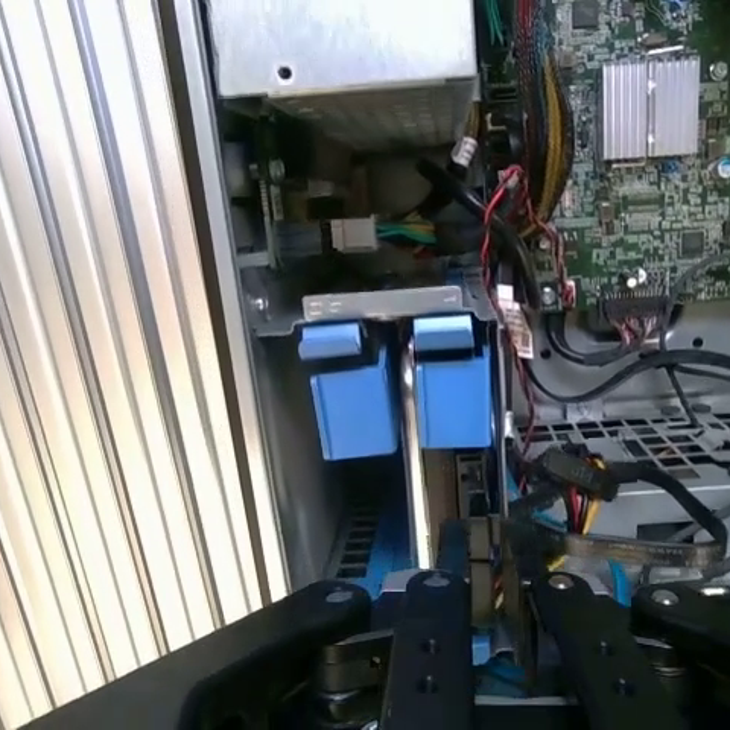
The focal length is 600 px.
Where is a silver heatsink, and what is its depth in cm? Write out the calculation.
Pixel: (650, 95)
Endpoints: (649, 57), (649, 157)
Size in pixels = 157 − 57 = 100 px
Actual size ≈ 4.4 cm
Distance from the camera = focal length × actual size / size in pixels = 600 × 4.4 / 100 = 26.4 cm
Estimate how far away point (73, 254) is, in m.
0.325
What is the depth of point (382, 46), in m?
0.142
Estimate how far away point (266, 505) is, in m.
0.174
